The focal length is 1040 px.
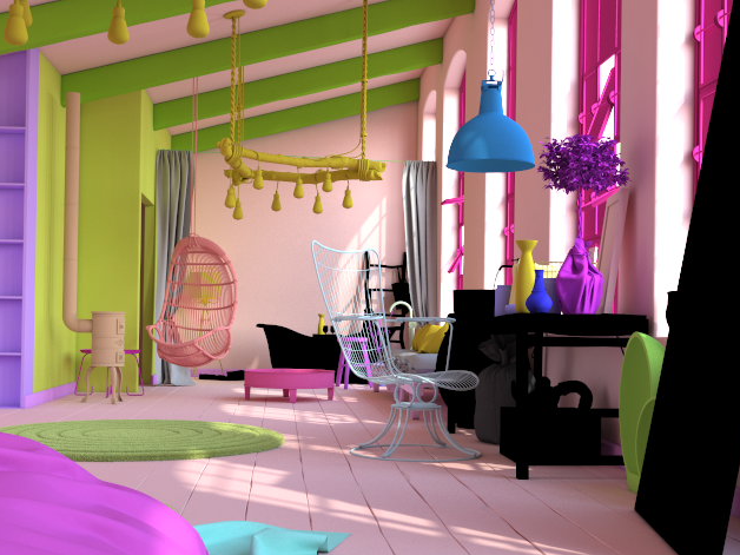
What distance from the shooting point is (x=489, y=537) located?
367 cm

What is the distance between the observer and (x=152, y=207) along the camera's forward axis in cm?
1227

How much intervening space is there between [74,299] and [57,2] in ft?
8.96

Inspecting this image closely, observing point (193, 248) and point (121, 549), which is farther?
point (193, 248)

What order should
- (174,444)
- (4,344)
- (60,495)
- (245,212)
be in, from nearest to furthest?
(60,495) → (174,444) → (4,344) → (245,212)

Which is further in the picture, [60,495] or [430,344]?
[430,344]

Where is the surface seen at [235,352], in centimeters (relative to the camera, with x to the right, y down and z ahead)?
(-184, 103, 1417)

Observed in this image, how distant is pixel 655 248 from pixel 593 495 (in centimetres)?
134

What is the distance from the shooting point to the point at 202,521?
153 inches

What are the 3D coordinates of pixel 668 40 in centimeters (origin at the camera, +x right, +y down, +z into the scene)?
(149, -118, 530)

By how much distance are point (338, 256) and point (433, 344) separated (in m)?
5.05

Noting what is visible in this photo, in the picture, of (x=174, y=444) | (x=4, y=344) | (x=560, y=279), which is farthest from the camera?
(x=4, y=344)

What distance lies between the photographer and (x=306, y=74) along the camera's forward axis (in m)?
12.2

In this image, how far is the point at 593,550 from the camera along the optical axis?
3479 mm

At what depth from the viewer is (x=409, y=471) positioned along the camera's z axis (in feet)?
17.3

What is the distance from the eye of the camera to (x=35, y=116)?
895 cm

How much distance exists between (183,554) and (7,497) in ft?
1.55

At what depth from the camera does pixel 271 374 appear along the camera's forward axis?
9.73 meters

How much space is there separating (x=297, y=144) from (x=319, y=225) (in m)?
1.15

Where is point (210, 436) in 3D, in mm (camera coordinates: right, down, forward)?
(-968, 964, 6287)

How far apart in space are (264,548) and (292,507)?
94 centimetres

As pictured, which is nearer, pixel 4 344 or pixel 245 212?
pixel 4 344

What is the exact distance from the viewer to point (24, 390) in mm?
8617
